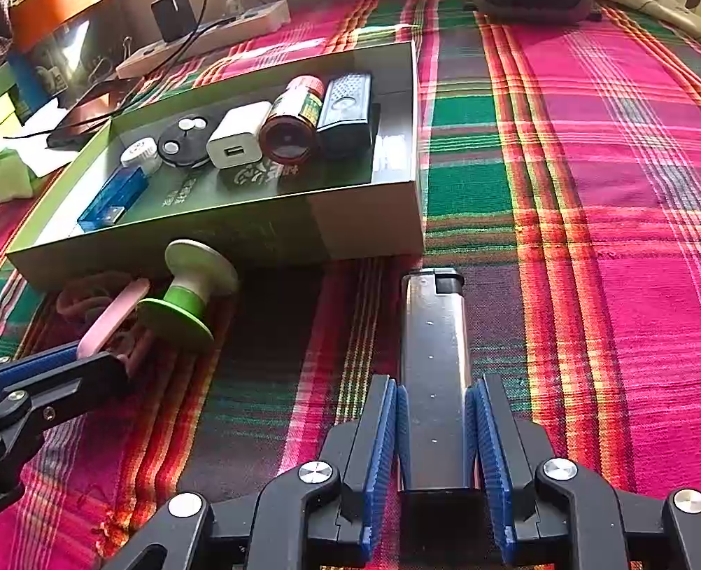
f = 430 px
Input: Give the depth of the long metal lighter-like bar at (434, 363) relative to the camera. No need to be exact.
Output: Somewhere near 12 cm.
Input: distance from camera to pixel (472, 470)? No need to be exact.
Output: Maybe 10 cm.
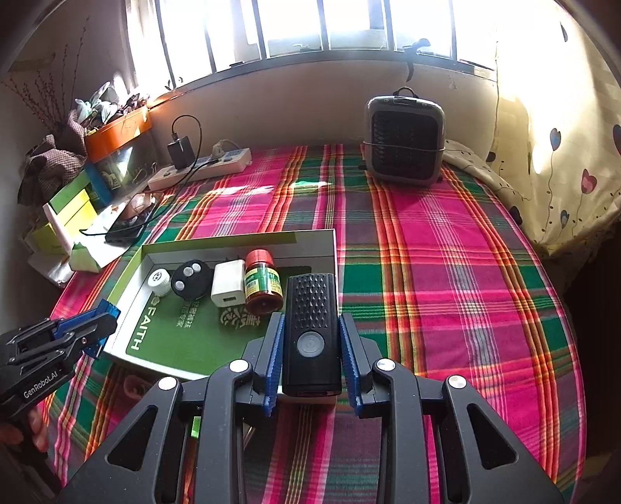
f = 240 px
Input: Give the depth of the plaid-covered desk at (446, 271) relative to the camera. No need to be exact.
Output: Somewhere near 21 cm.
Input: distance from camera to pixel (306, 296)? No need to be exact.
Output: Maybe 12 cm.
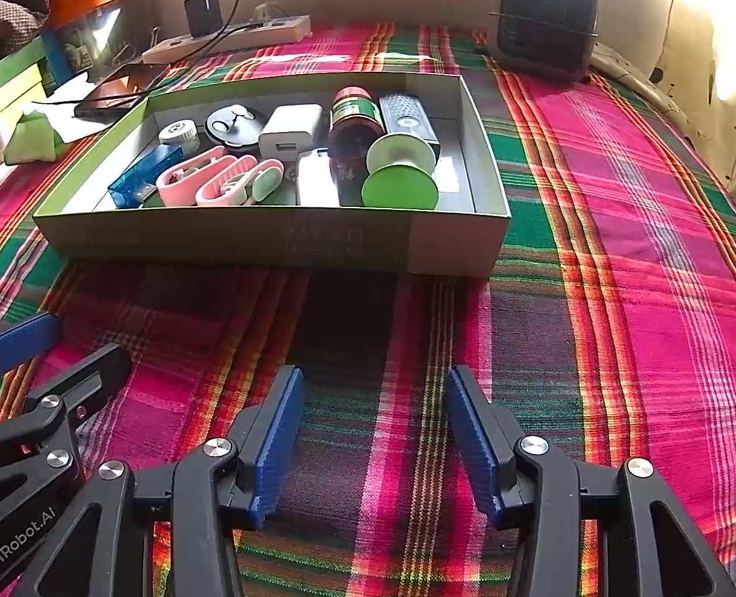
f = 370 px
Input: Give the depth of the black heater at (546, 20) relative to the camera. No need to be exact.
Output: Somewhere near 26 cm.
Input: distance from camera to the green-capped spool at (401, 173)? No need to be exact.
Output: Maybe 15 cm.
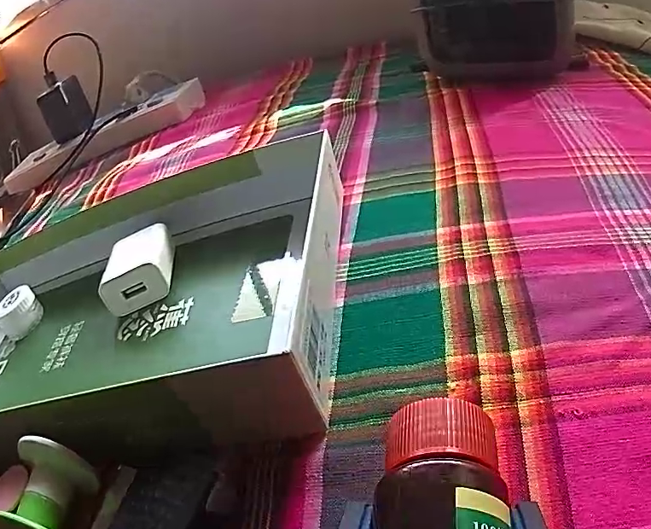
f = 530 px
Input: Give the depth of pixel (335, 68) relative to the camera. No need to be exact.
Output: Somewhere near 49 cm.
Input: distance from camera to pixel (467, 197)? No need to be exact.
Output: Maybe 23 cm.
